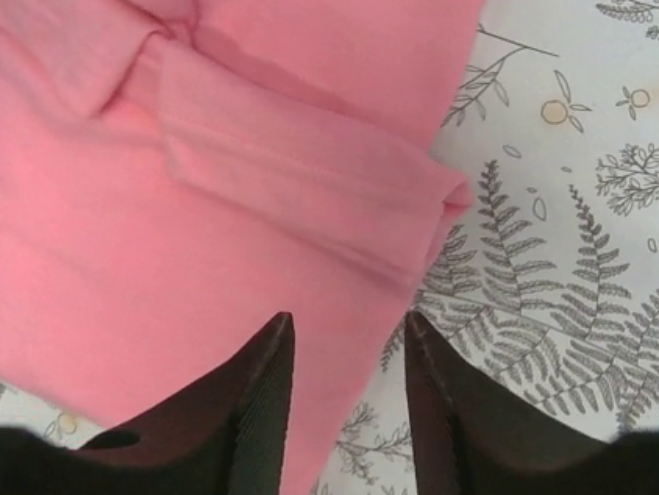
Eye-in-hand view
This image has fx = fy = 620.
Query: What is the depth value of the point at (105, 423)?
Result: It's roughly 26.8 centimetres from the lens.
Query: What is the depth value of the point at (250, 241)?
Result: It's roughly 23.8 centimetres from the lens.
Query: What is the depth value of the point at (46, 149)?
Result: It's roughly 24.5 centimetres from the lens.
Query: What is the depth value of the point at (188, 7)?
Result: It's roughly 21.5 centimetres from the lens.
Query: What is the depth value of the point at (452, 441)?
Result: It's roughly 7.4 centimetres from the lens.
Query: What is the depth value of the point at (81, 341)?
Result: It's roughly 26.2 centimetres from the lens.
